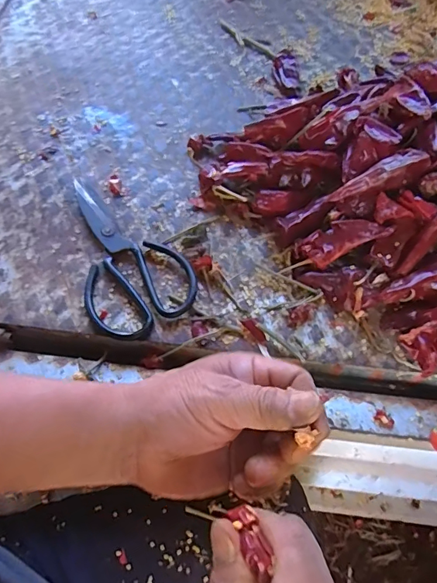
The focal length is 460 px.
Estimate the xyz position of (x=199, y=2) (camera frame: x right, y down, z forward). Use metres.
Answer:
(-0.030, -0.455, 0.714)

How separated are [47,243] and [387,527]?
0.72 metres

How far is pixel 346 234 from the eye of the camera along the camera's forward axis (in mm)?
422

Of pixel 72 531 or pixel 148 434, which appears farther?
pixel 72 531

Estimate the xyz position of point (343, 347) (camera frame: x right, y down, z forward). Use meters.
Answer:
(0.112, 0.050, 0.403)

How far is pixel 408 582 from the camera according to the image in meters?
0.76

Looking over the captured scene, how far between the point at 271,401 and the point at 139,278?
22.8cm

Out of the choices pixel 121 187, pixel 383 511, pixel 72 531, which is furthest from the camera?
pixel 383 511

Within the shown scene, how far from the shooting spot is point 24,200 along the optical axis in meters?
0.49

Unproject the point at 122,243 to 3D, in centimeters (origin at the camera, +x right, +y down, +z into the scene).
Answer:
(-9.4, -4.7, 45.0)

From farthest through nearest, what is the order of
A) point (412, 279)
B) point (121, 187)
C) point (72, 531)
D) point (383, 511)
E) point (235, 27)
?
point (235, 27)
point (383, 511)
point (121, 187)
point (72, 531)
point (412, 279)

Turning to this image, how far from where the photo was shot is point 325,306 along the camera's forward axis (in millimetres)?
421

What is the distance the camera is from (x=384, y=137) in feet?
1.40

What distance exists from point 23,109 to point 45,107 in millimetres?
27

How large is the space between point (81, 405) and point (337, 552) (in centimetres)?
66.0

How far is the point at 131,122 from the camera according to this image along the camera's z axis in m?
0.56

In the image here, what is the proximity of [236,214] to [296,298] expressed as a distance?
112 mm

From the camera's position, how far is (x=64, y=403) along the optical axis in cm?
28.0

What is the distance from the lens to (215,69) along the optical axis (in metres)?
0.61

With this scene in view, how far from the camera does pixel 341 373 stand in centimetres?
41.0

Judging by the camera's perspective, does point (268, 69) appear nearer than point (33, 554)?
No

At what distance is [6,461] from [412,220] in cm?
36.2

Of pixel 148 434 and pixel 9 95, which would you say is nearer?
pixel 148 434
